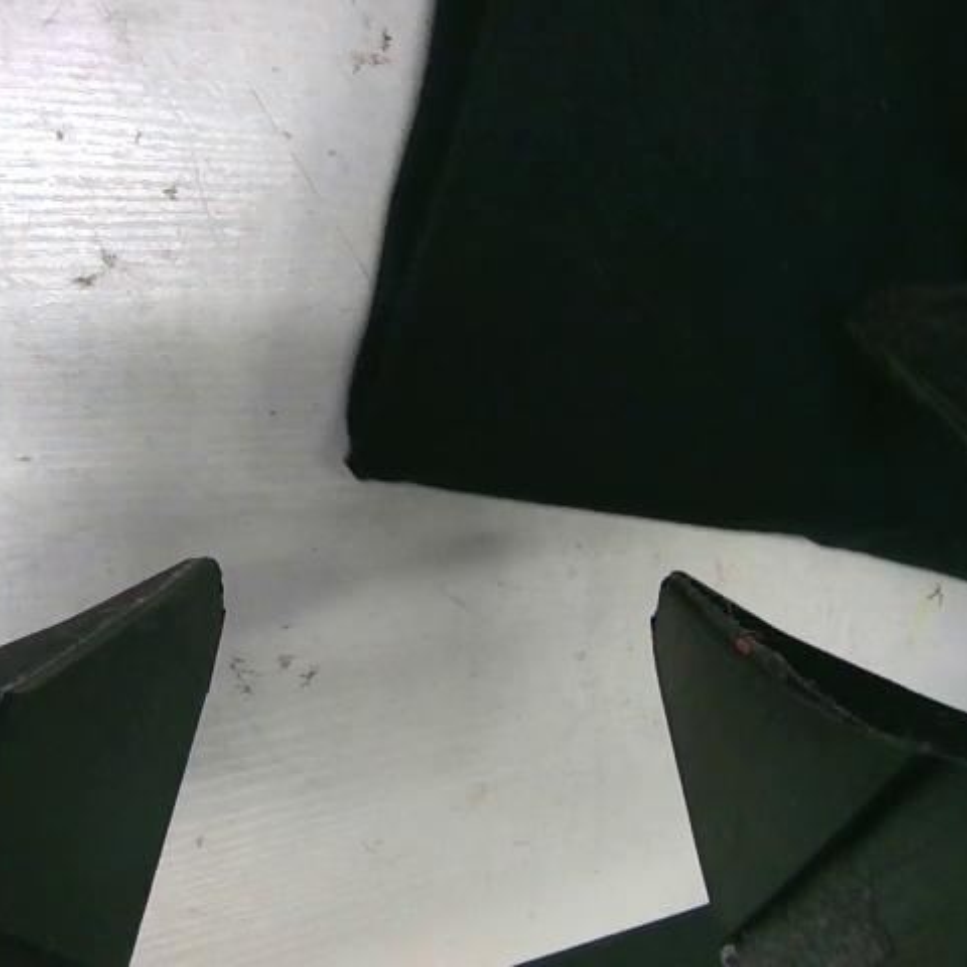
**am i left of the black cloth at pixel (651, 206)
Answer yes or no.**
yes

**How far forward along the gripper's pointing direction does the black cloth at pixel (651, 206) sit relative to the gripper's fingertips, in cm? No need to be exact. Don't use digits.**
eleven centimetres

